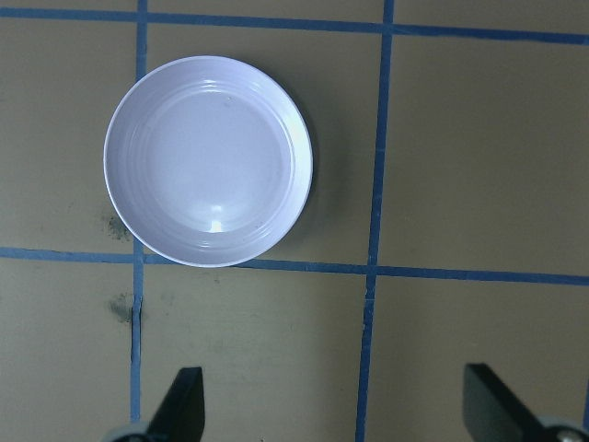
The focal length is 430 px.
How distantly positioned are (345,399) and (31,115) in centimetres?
43.4

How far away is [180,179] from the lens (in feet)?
1.402

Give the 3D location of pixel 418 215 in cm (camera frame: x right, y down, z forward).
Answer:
(12.0, -0.2, 43.1)

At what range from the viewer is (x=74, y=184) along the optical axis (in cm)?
43.3

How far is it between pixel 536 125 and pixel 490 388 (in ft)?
1.229

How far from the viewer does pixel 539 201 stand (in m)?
0.429

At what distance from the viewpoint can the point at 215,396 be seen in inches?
17.69

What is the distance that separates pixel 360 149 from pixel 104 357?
0.343 metres

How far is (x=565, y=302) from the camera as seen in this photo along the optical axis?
436 millimetres

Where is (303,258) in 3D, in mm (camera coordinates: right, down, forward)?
(4, 41, 436)

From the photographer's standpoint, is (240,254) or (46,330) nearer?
(240,254)

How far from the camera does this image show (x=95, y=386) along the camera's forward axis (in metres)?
0.450

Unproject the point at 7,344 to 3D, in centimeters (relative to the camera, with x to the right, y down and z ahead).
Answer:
(-30.9, 13.4, 44.8)

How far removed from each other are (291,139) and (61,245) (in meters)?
0.261

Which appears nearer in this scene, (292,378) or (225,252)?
(225,252)

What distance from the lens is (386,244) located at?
1.424ft

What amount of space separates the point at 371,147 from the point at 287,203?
0.101m

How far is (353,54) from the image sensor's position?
41.9 centimetres

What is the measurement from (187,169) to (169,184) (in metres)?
0.023

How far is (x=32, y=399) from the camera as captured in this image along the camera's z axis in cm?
45.2
